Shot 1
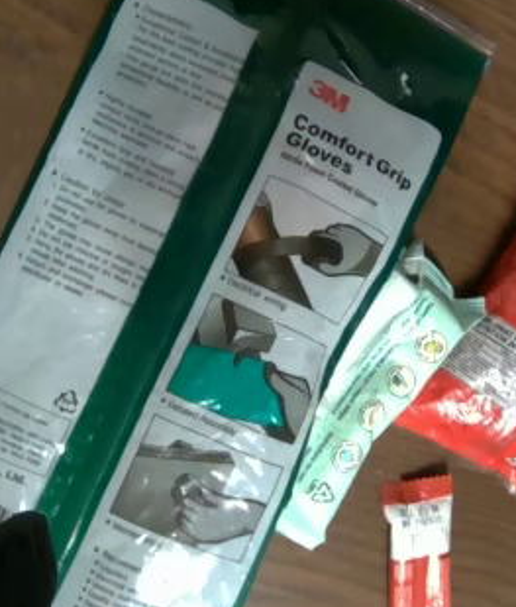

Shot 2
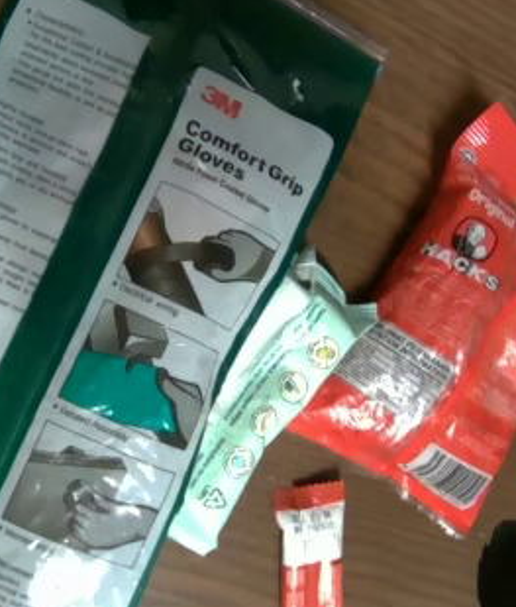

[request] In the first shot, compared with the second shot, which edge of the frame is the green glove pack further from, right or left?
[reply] left
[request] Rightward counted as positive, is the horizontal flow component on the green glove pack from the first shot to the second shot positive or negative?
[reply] negative
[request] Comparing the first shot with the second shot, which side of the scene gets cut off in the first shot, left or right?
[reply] right
